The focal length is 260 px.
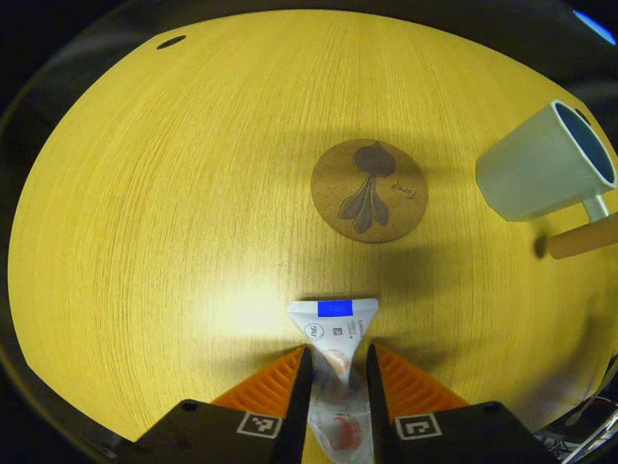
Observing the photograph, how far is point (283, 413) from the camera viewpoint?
0.074 metres

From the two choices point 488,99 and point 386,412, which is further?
point 488,99

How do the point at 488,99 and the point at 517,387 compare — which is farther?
the point at 488,99

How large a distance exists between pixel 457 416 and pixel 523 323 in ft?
0.564

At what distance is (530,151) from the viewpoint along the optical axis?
113 millimetres

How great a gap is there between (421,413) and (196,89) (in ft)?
1.081

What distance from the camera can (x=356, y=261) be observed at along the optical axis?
16.6 cm

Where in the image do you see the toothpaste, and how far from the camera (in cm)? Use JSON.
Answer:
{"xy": [335, 338], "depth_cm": 13.1}

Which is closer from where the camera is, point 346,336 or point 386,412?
point 386,412

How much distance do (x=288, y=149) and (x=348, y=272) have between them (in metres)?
0.114

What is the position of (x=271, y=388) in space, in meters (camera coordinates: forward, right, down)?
(0.094, -0.020, 0.080)

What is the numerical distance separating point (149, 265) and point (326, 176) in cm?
15.4

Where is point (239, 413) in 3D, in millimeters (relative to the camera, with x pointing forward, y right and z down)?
(68, -29, 74)

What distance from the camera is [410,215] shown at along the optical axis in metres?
0.174

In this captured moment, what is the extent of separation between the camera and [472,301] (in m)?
0.158

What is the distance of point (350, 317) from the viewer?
13.6cm

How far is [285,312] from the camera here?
15.5 cm

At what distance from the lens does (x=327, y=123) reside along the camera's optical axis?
196 millimetres
